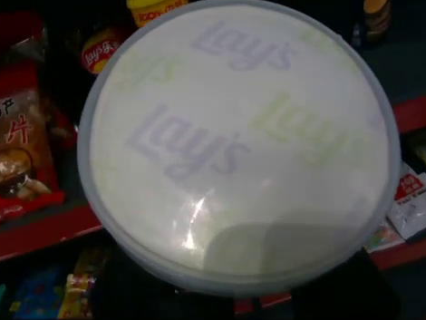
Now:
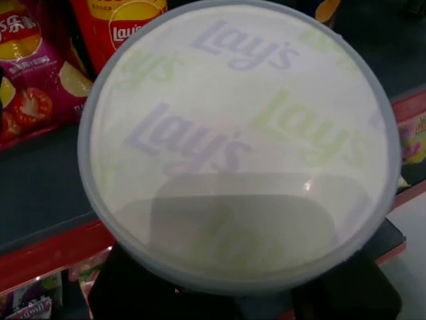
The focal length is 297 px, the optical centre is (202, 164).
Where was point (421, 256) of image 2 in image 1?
out of view
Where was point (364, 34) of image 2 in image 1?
out of view
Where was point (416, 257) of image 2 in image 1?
out of view
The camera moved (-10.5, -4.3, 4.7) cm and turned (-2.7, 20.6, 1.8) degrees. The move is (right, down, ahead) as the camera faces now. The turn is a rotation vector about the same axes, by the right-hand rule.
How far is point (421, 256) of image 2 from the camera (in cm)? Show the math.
Same point in image 1: out of view, so can't triangulate
Depth ≈ 120.0 cm
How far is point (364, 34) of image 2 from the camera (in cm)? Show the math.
Same point in image 1: out of view, so can't triangulate
Depth ≈ 54.9 cm
